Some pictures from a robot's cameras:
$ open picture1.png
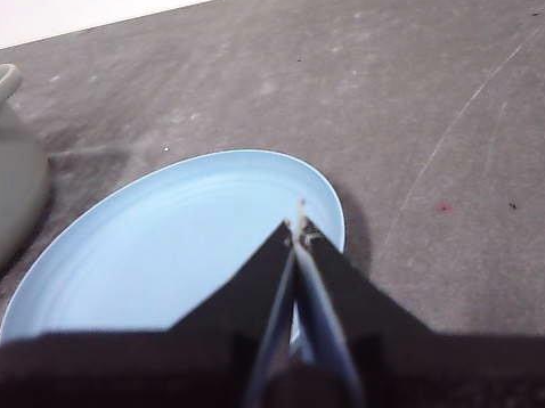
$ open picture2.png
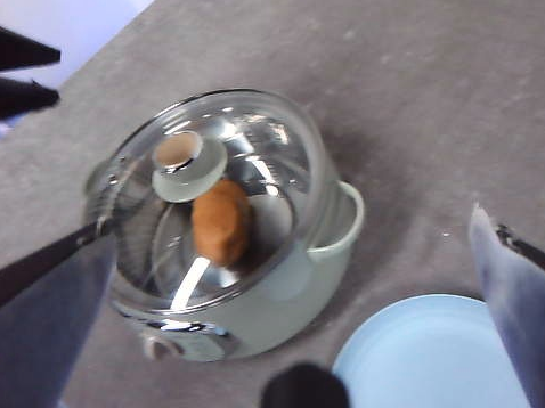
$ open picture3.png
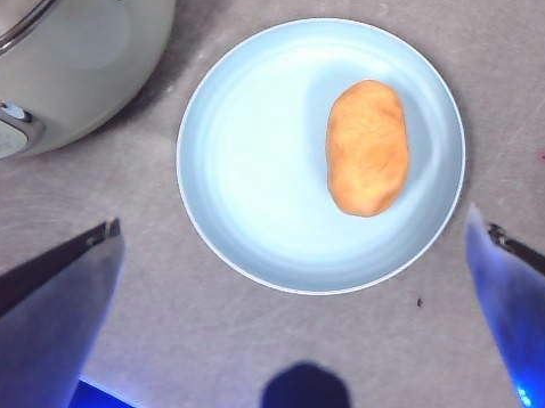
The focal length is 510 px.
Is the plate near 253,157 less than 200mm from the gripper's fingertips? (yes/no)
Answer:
No
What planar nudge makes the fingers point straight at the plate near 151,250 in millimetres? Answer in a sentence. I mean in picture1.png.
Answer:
Adjust 95mm to the left and 120mm down.
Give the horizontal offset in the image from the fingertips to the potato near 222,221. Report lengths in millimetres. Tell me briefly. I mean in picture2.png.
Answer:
Roughly 69mm to the left.
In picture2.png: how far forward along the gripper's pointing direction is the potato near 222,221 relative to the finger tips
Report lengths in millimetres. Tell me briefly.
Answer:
Around 304mm to go.
